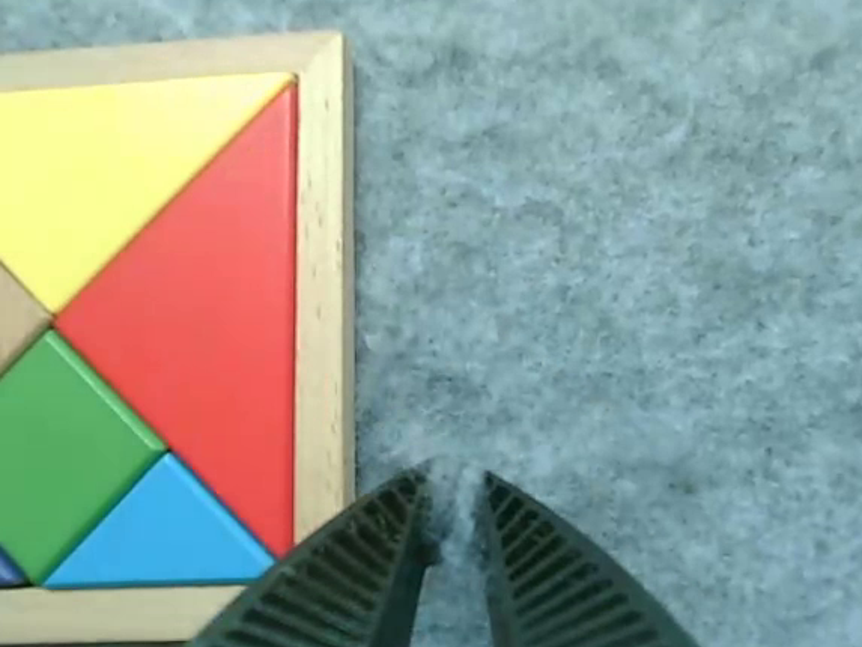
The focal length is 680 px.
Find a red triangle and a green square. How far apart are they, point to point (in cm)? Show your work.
Red triangle: pixel (185, 322), depth ≈ 13.5 cm
Green square: pixel (75, 447), depth ≈ 13.1 cm
Gap in the image plane ≈ 3.1 cm
Depth gap = 13.5 − 13.1 = 0.4 cm
Straight-line distance = √(gap in the image plane² + depth gap²) = √(3.1² + 0.4²) = 3.1 cm
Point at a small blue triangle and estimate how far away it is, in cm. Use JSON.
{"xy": [169, 533], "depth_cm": 12.8}
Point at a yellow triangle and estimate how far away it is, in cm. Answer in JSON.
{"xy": [95, 157], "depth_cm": 14.0}
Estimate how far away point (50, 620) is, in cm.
12.8
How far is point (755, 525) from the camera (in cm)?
13.3
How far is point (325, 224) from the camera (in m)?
0.138
